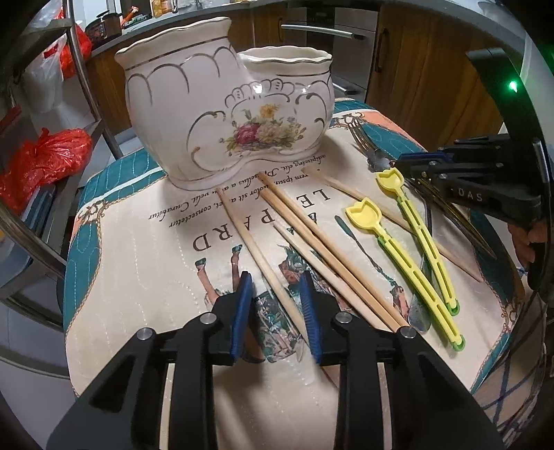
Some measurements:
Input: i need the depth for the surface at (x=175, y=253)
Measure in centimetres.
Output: About 14.0 cm.
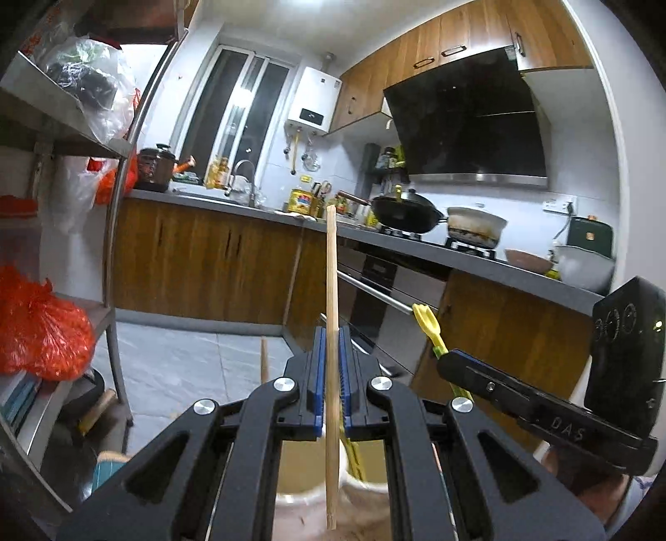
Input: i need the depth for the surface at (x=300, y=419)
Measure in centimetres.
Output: About 6.9 cm.
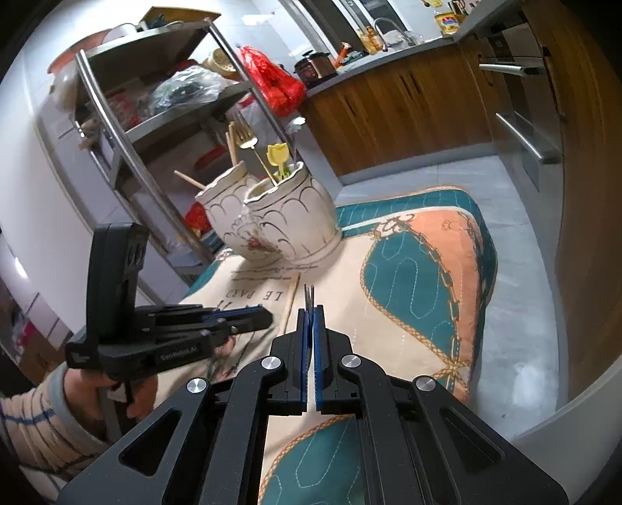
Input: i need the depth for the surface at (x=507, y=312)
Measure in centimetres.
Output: About 51.8 cm.
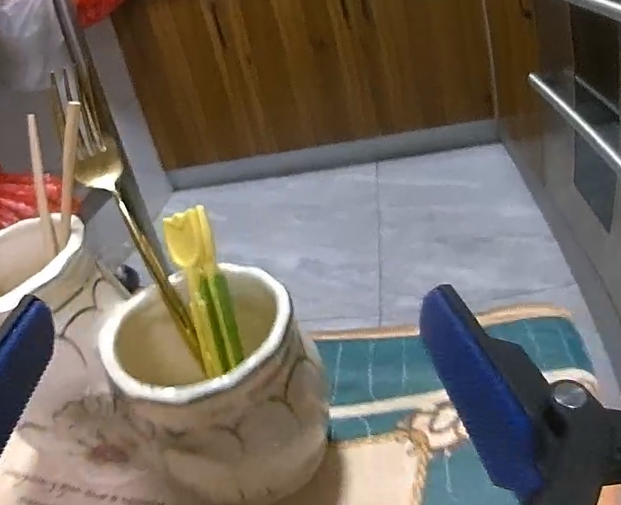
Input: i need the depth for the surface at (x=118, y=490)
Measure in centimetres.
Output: About 22.8 cm.
